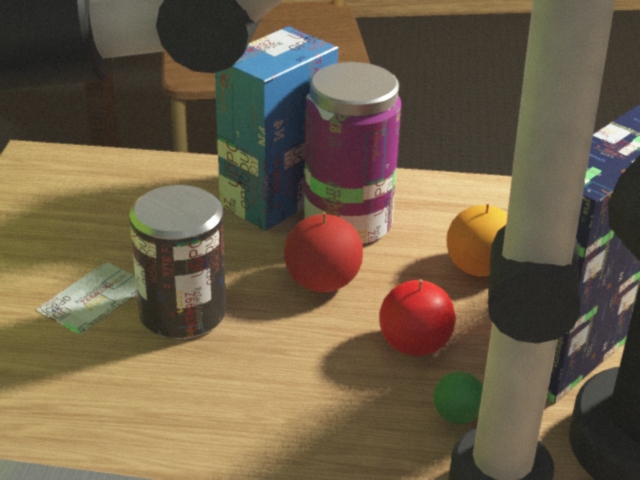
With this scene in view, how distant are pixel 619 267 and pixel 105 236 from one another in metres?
0.472

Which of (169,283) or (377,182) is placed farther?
(377,182)

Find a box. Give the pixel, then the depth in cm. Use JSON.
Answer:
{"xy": [267, 125], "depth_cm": 98.1}

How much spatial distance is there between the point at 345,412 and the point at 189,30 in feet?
1.137

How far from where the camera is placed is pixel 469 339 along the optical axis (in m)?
0.925

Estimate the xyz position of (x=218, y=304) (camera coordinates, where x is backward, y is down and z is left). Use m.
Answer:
(-0.915, 0.054, 0.084)

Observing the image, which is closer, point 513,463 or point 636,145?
point 513,463

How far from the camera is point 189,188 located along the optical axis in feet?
2.962

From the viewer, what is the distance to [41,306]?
0.947 m

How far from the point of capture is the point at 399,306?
2.880 feet

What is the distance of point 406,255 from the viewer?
1.020m

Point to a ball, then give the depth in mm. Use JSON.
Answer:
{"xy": [458, 397], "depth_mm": 820}

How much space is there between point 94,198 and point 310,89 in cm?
26.0

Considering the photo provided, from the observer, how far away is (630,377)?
768 millimetres

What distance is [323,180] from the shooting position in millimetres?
991

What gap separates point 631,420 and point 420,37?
9.314 feet

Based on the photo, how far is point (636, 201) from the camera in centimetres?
71.0

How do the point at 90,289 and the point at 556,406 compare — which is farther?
the point at 90,289

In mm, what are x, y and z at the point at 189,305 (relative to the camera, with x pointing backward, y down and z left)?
(-893, 53, 106)
